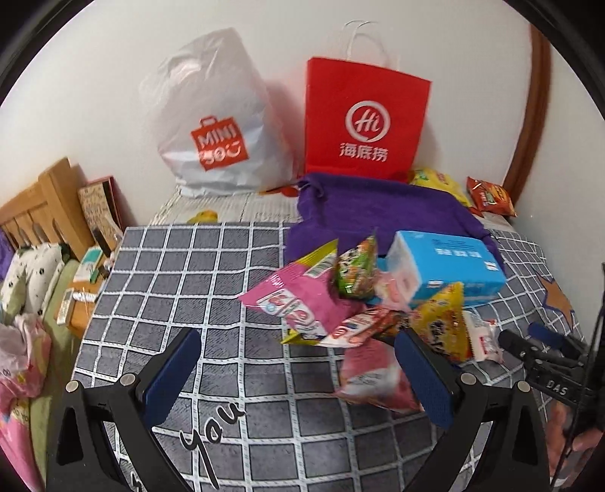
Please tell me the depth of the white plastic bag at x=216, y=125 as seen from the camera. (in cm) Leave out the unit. 32.1
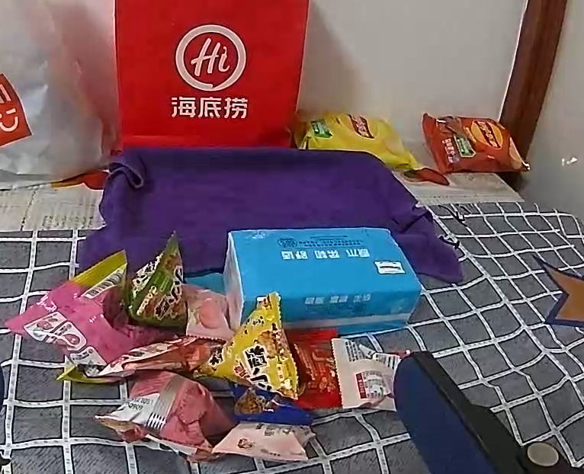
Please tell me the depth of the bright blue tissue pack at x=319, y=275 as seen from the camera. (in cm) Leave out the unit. 37.4
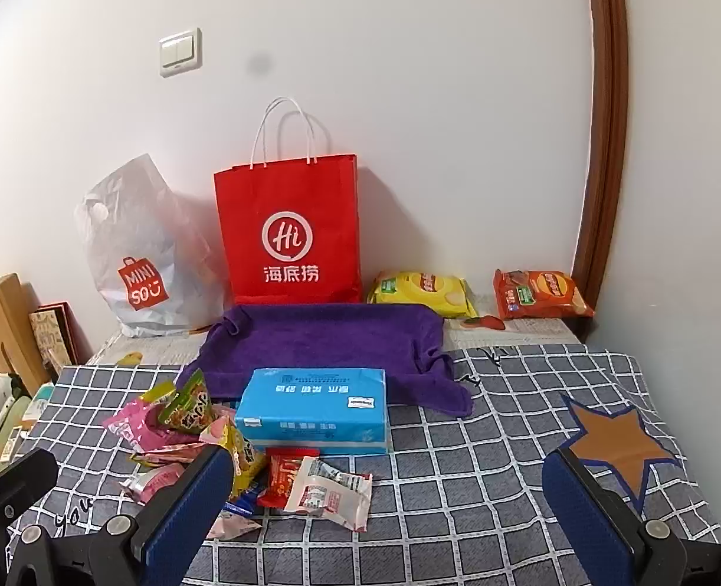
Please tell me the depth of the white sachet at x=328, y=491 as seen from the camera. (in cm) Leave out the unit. 28.5
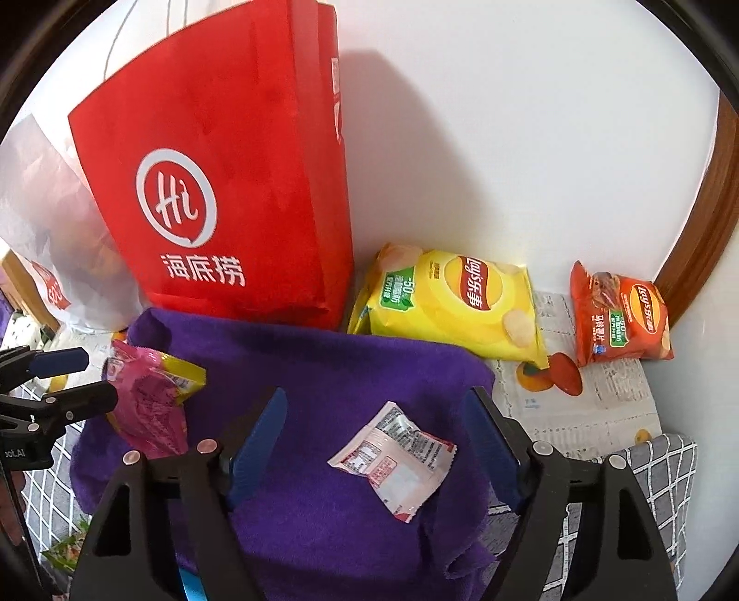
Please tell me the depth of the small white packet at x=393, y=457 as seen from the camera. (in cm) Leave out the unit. 17.2
